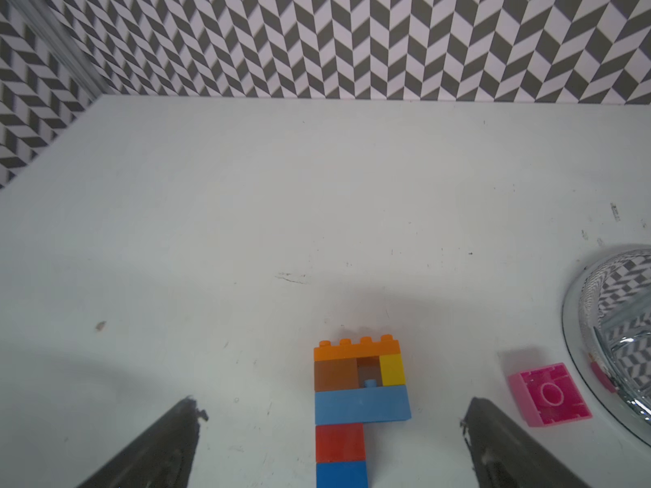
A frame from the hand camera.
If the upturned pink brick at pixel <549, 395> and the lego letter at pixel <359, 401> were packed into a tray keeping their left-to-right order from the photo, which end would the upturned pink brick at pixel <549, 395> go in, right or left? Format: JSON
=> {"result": "right"}
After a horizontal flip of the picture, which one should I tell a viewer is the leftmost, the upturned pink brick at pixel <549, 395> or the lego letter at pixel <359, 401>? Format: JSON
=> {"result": "the upturned pink brick"}
